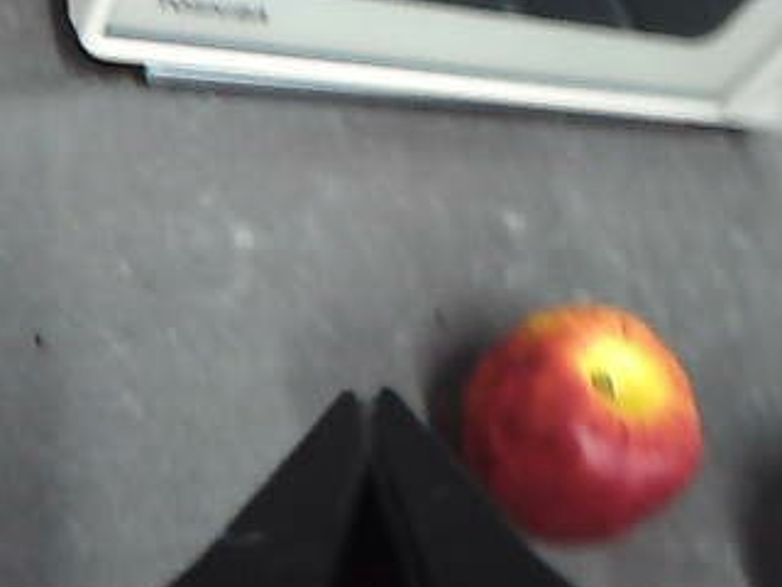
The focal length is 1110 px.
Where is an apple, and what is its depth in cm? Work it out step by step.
Position in the image: (582, 443)
Opposite edges: (512, 334), (650, 511)
Span in the image = √((650 − 512)² + (511 − 334)²) = 224 px
Real span ≈ 6.7 cm
Distance = focal length × real span / span in the image = 1110 × 6.7 / 224 = 33.2 cm
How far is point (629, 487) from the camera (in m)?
0.331
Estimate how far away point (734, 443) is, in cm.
44.1
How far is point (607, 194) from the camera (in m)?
0.505
